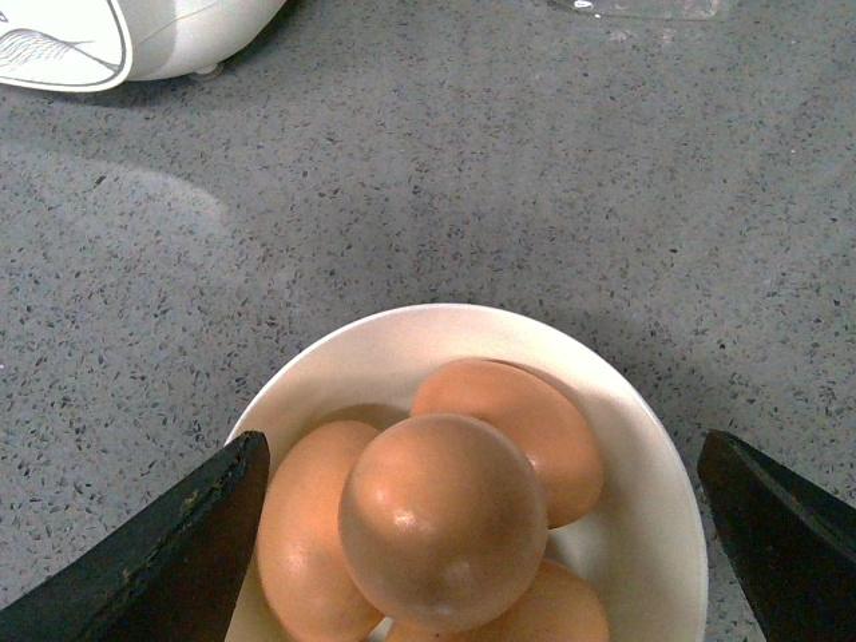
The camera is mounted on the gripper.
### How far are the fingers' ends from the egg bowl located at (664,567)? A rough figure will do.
6 cm

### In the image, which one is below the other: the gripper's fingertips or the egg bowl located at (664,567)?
the egg bowl located at (664,567)

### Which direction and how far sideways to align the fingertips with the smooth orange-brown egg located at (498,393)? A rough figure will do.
1 cm to the right

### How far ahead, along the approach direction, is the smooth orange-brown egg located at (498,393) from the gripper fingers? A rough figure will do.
3 cm

